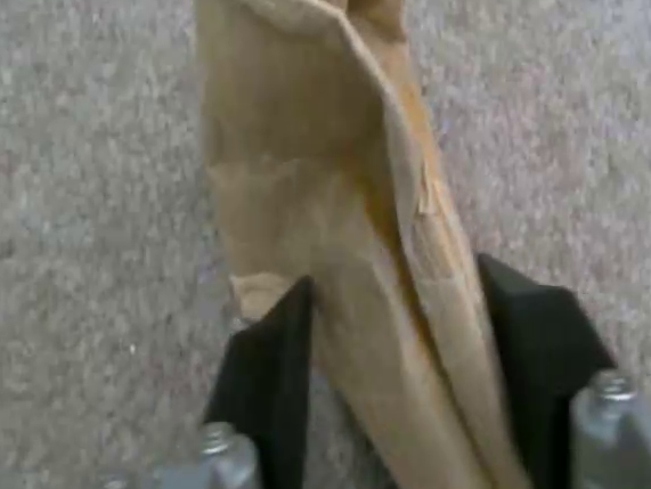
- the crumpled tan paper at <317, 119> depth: 10.1 centimetres
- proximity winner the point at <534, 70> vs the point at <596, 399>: The point at <596, 399>
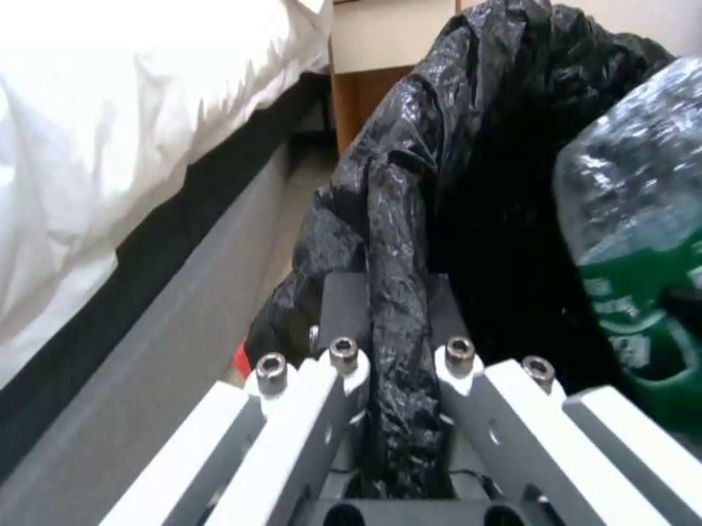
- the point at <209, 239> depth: 65.2 centimetres
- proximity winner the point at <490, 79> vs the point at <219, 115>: The point at <490, 79>
